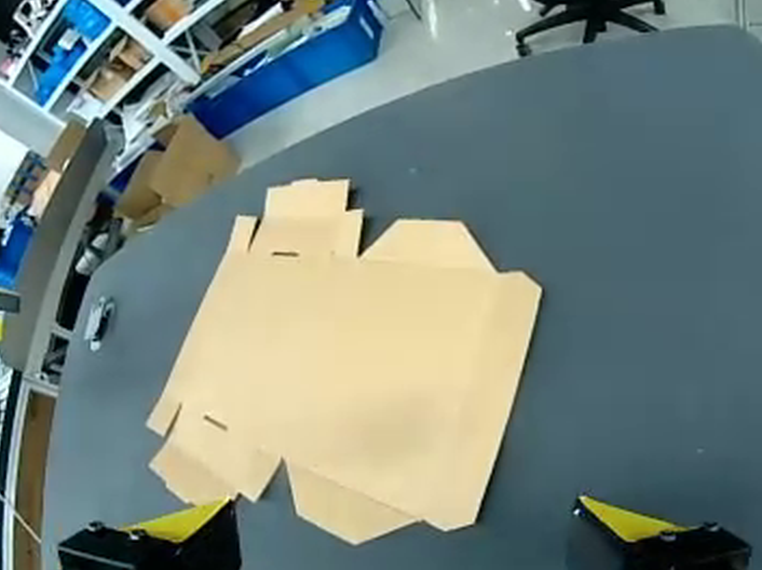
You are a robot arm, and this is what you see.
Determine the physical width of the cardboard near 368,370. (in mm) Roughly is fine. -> 264 mm
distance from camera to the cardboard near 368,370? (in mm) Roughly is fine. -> 368 mm
